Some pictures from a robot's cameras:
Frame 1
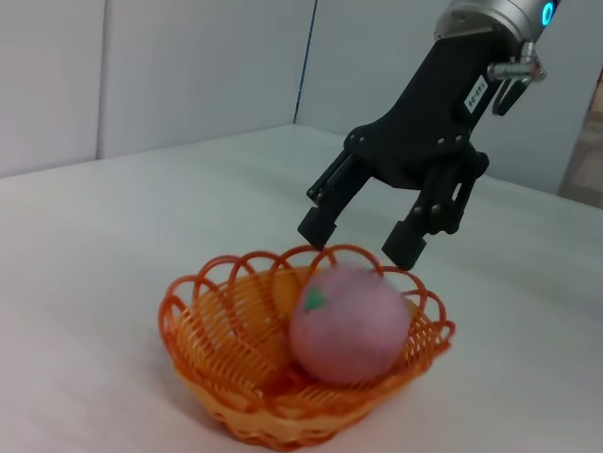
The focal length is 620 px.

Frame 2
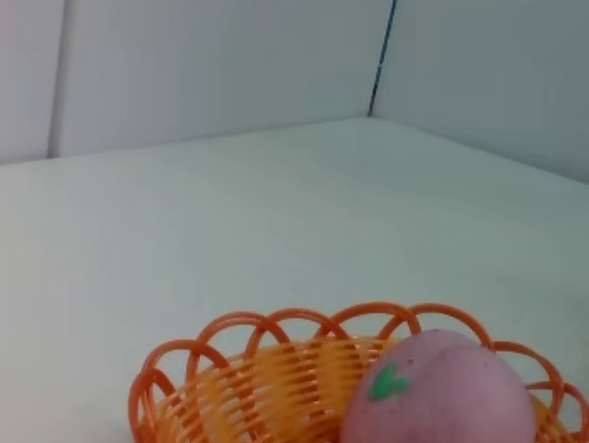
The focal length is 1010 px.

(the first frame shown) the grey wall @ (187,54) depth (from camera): 62.8 cm
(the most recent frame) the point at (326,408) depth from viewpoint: 33.7 cm
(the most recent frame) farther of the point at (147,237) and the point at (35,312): the point at (147,237)
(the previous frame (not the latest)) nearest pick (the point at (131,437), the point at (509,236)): the point at (131,437)
